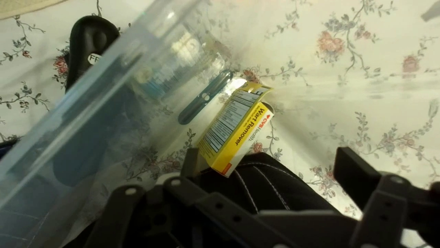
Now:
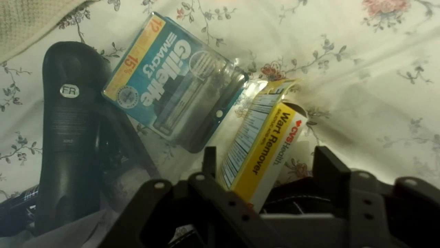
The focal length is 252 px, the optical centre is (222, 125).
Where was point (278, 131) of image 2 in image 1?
[255, 120]
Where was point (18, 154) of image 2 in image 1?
[20, 102]
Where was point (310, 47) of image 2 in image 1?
[279, 62]
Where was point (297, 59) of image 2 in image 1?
[269, 68]
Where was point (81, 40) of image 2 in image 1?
[98, 13]
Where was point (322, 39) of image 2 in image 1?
[288, 59]
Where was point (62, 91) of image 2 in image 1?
[89, 59]
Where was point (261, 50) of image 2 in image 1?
[246, 57]
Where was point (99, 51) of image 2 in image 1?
[117, 28]
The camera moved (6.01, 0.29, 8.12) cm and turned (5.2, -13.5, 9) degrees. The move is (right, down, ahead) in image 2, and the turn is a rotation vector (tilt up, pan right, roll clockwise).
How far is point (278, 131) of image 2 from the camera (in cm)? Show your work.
Same point in image 1: (255, 120)
Lens distortion: small
With the camera's turn undone = (255, 120) rotated by (-5.2, 13.5, -9) degrees = (319, 133)
Parallax in x = 319 − 278 = 41 px
Pixels from centre = 319 − 222 = 97 px
Depth = (focal length × move right − pixels from centre × move ahead) ÷ parallax = (252 × 6.01 − 97 × 8.12) ÷ 41 = (1514.52 − 787.64) ÷ 41 = 726.88 ÷ 41 = 17.7 cm
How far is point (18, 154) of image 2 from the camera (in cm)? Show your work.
Same point in image 1: (20, 102)
Lens distortion: small
With the camera's turn undone = (20, 102) rotated by (-5.2, 13.5, -9) degrees = (104, 150)
Parallax in x = 104 − 18 = 86 px
Pixels from centre = 104 − 222 = -118 px
Depth = (focal length × move right − pixels from centre × move ahead) ÷ parallax = (252 × 6.01 − (-118) × 8.12) ÷ 86 = (1514.52 − (-958.16)) ÷ 86 = 2472.68 ÷ 86 = 28.8 cm
